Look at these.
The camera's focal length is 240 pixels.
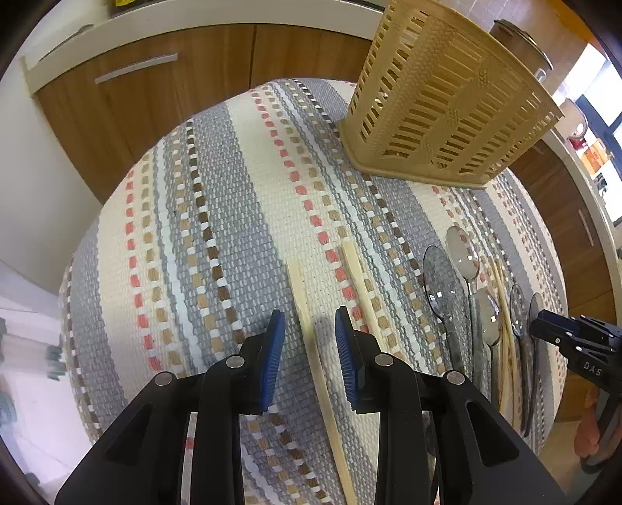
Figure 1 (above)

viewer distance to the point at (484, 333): 6.0 inches
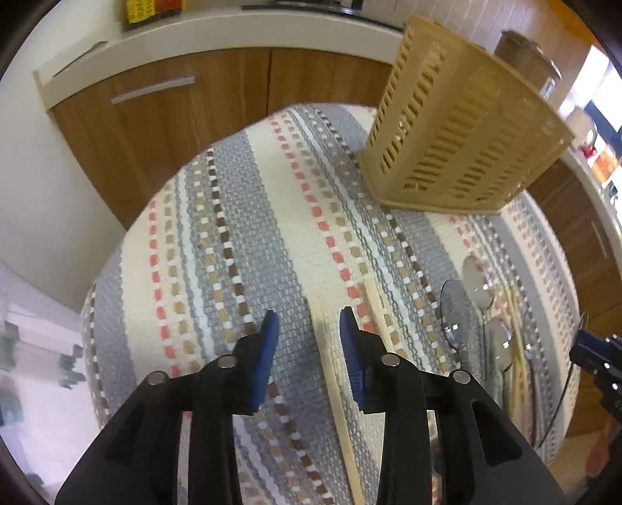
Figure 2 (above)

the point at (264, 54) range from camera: 8.9 inches
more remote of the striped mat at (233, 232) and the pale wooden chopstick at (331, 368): The striped mat
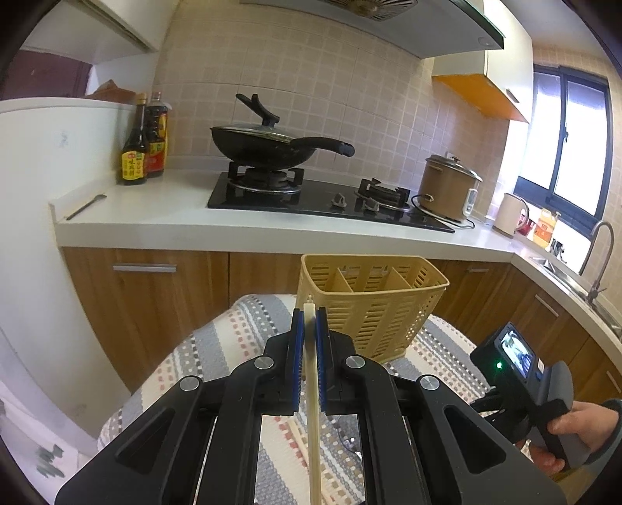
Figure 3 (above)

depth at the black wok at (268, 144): 20.0 inches
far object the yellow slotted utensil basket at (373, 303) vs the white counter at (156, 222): The white counter
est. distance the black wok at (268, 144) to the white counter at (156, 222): 12.1 inches
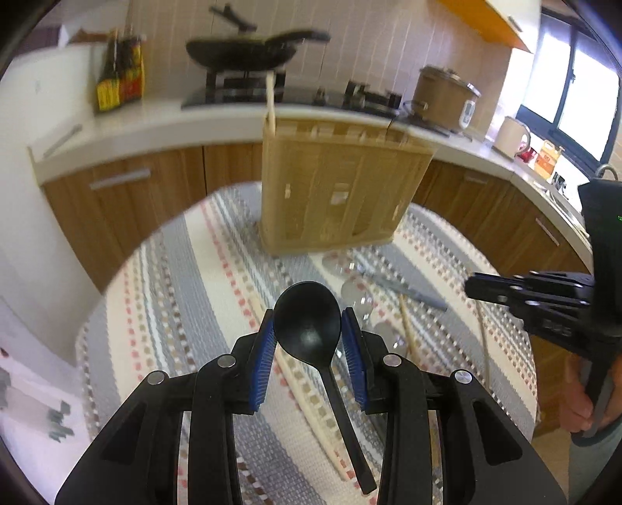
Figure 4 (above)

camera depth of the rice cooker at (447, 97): 25.2 inches
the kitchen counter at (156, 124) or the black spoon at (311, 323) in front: The black spoon
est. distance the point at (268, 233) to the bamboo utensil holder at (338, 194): 3.5 inches
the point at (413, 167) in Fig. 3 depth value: 42.9 inches
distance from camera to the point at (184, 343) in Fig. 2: 4.9 inches
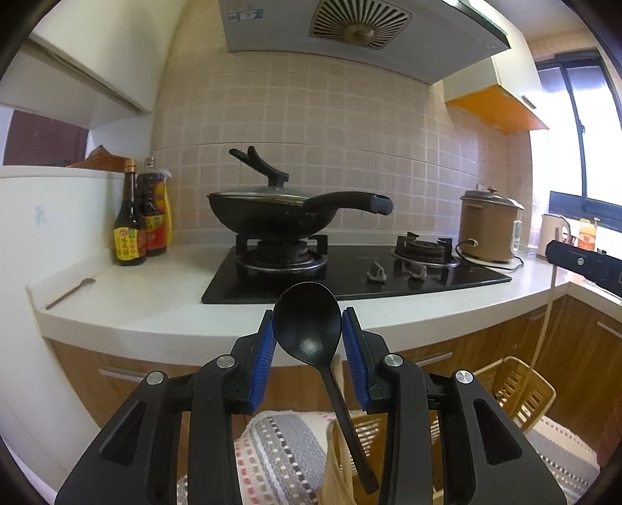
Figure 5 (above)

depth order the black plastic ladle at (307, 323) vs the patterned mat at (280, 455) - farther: The patterned mat
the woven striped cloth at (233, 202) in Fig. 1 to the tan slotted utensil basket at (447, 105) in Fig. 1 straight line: 6.2 inches
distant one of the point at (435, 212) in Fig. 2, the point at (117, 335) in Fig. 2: The point at (435, 212) in Fig. 2
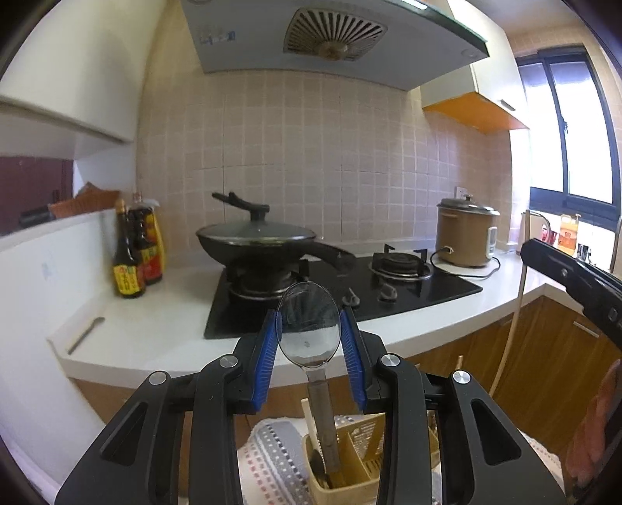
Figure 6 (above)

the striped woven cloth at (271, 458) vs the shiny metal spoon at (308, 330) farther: The striped woven cloth
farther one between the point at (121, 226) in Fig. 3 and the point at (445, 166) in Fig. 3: The point at (445, 166) in Fig. 3
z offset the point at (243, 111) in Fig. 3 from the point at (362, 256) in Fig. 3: 18.8 inches
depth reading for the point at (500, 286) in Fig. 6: 22.9 inches
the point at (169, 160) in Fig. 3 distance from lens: 30.2 inches
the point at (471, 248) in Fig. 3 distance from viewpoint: 23.8 inches
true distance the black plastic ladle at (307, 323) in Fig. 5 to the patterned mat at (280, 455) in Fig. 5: 8.3 inches
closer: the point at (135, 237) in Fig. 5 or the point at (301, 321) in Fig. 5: The point at (301, 321) in Fig. 5
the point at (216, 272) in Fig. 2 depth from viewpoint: 5.8 inches
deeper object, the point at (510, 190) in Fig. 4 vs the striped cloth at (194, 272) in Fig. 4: The point at (510, 190) in Fig. 4
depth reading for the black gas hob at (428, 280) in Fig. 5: 18.2 inches
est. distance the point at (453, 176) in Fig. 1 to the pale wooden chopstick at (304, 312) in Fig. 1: 7.4 inches
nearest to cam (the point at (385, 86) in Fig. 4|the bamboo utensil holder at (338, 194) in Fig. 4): The bamboo utensil holder at (338, 194) in Fig. 4
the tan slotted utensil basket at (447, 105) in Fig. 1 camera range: 4.5 inches
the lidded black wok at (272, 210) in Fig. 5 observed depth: 16.8 inches
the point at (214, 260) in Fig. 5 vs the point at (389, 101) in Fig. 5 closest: The point at (214, 260) in Fig. 5
